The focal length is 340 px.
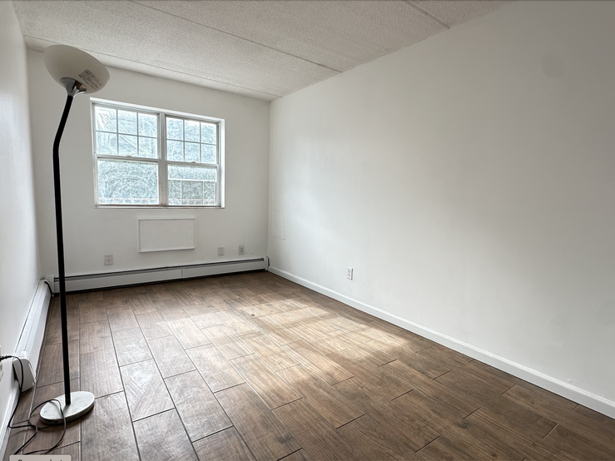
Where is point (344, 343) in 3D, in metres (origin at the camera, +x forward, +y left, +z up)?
(2.67, -0.29, -0.90)

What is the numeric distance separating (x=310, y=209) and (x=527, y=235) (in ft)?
7.94

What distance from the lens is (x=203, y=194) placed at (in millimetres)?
4580

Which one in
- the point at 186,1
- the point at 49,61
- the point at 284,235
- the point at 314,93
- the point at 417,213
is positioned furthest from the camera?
the point at 284,235

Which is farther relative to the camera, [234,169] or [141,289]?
[234,169]

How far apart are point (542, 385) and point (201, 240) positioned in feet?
12.7

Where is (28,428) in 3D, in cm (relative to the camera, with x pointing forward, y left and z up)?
(162, 134, -95)

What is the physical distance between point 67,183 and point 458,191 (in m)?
3.92

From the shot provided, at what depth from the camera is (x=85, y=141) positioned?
3722 mm

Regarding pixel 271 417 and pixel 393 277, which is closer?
pixel 271 417

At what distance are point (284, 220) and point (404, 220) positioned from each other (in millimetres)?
2088

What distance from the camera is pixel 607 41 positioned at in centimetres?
177

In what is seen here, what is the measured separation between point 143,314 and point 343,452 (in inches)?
92.2

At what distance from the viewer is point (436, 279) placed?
8.86 feet

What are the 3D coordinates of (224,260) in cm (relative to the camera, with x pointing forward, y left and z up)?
(471, 116, -43)

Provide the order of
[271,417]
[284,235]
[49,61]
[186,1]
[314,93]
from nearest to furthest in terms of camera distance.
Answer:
[49,61] → [271,417] → [186,1] → [314,93] → [284,235]

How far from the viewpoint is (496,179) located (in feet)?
7.48

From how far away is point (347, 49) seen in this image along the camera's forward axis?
117 inches

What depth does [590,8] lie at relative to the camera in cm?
182

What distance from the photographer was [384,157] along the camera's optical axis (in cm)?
309

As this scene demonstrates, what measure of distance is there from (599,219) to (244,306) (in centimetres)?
290

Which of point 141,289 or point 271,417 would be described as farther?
point 141,289

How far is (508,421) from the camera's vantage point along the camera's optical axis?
1760 mm
